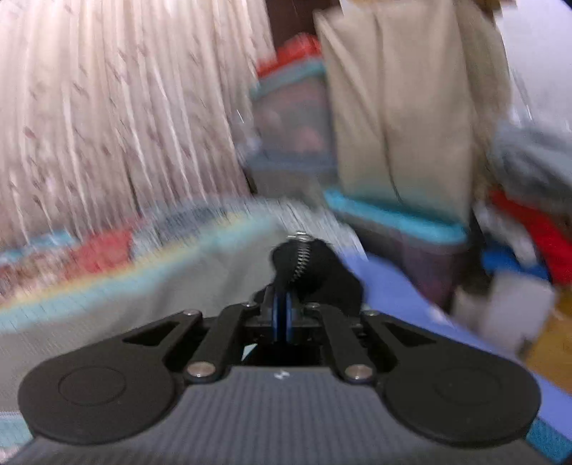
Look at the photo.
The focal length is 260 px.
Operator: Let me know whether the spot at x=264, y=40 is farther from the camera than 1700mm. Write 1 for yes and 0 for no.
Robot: 0
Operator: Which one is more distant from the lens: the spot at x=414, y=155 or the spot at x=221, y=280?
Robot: the spot at x=221, y=280
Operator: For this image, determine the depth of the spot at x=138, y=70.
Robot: 866mm
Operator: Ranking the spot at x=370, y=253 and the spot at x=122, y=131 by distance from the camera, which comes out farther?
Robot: the spot at x=122, y=131
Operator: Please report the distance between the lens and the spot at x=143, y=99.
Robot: 925mm
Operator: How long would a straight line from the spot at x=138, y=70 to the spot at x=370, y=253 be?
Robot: 1121mm
